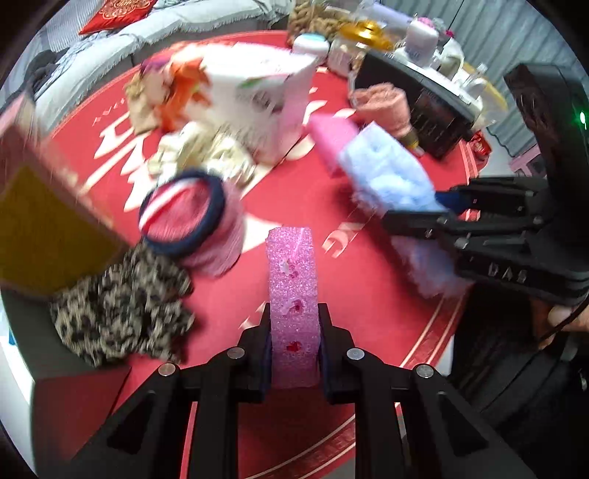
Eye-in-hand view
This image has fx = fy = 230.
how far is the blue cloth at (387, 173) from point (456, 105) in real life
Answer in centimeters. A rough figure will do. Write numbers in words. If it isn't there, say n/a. Eighteen centimetres
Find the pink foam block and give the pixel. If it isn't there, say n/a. (293, 284)
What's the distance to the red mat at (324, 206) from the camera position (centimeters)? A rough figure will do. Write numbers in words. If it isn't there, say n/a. Twenty centimetres
